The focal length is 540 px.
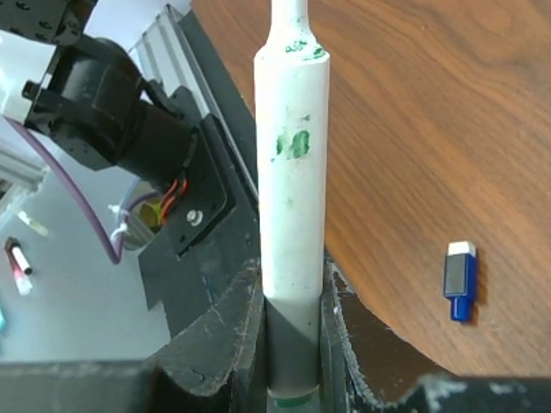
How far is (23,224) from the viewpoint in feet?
2.417

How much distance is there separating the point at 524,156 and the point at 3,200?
0.801 metres

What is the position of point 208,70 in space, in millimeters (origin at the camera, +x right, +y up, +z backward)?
(-70, 143, -568)

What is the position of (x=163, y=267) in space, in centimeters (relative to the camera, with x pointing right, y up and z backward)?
(-9.5, -5.2, -46.1)

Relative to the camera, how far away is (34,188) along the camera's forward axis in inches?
30.26

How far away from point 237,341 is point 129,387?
55 mm

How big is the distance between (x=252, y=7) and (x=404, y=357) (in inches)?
20.84

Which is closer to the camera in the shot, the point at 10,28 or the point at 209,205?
the point at 10,28

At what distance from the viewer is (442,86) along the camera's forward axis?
335 millimetres

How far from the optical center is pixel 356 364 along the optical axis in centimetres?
7.8

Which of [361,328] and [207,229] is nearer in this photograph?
[361,328]

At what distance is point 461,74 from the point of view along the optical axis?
32.7cm

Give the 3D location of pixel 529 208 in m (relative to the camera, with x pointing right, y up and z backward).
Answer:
(0.128, -0.001, -0.263)

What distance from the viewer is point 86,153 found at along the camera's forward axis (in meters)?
0.429

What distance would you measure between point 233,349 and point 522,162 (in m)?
0.238

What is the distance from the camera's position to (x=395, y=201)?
32.5 cm

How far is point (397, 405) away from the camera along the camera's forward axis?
42mm

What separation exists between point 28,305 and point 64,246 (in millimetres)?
80

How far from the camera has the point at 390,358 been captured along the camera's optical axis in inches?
3.14

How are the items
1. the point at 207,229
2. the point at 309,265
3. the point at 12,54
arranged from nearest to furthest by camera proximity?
the point at 309,265 < the point at 12,54 < the point at 207,229

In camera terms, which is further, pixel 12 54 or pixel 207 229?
pixel 207 229

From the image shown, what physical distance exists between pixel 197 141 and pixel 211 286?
0.145 metres

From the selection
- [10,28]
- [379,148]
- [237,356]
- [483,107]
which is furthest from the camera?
[379,148]
